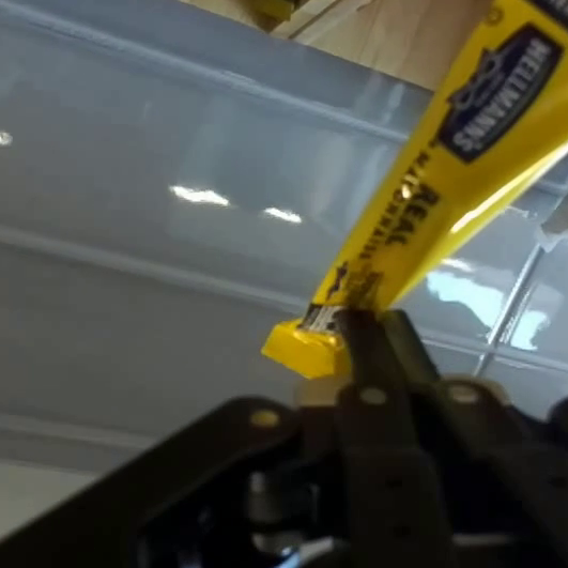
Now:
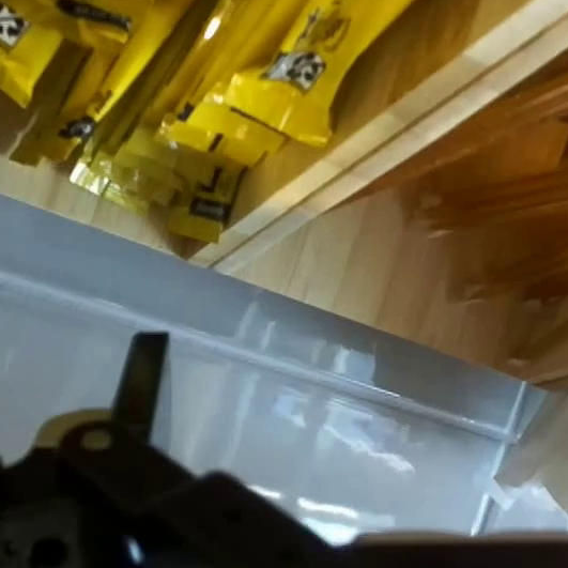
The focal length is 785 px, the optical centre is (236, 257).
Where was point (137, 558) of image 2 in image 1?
on the gripper
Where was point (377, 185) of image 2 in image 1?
out of view
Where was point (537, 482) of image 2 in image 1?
out of view
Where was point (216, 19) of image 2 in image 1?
out of view
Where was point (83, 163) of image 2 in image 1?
out of view
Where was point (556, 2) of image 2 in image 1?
out of view
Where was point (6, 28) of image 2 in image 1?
out of view
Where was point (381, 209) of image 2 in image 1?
out of view
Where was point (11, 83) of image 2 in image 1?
out of view
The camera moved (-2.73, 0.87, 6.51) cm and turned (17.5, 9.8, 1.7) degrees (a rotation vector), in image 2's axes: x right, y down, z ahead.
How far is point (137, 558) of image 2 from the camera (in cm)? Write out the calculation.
In image 1: it moves with the camera, so can't triangulate
Depth by eye ≈ 9.9 cm
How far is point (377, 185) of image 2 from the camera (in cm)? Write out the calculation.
In image 1: out of view, so can't triangulate
Depth by eye ≈ 24.8 cm
